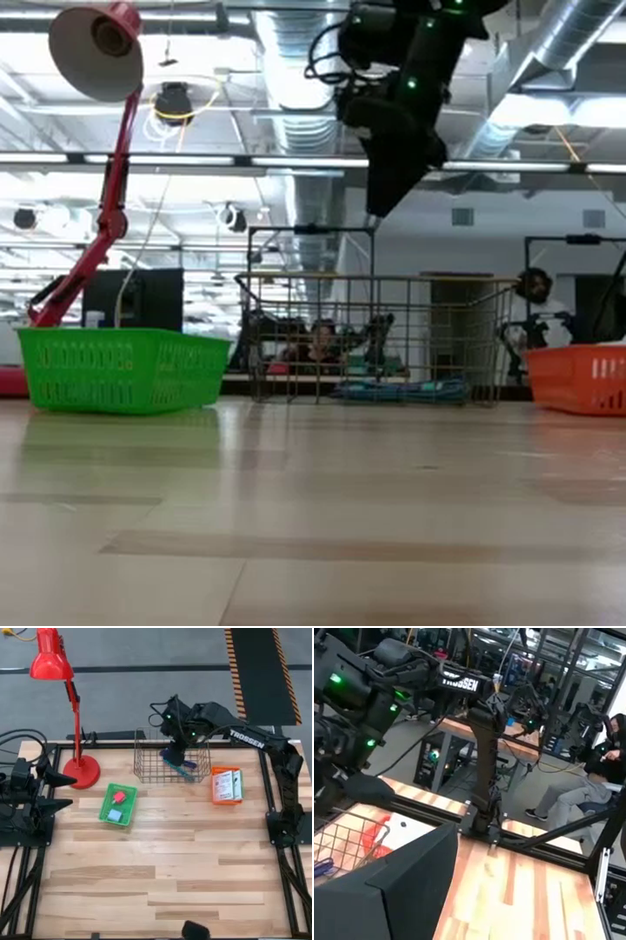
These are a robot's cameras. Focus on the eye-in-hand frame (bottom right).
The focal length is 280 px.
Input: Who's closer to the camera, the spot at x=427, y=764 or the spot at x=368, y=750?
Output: The spot at x=368, y=750
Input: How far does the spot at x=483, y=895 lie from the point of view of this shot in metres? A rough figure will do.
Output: 0.66 meters
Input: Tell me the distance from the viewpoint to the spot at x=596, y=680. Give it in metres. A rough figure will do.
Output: 3.97 meters
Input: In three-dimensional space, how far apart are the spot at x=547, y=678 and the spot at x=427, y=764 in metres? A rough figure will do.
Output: 2.38 meters
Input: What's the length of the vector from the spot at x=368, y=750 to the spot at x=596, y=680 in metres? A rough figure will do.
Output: 4.35 meters
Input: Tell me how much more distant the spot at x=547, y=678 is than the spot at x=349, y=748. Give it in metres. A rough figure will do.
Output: 3.64 meters
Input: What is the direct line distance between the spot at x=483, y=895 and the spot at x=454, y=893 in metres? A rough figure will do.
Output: 0.07 meters
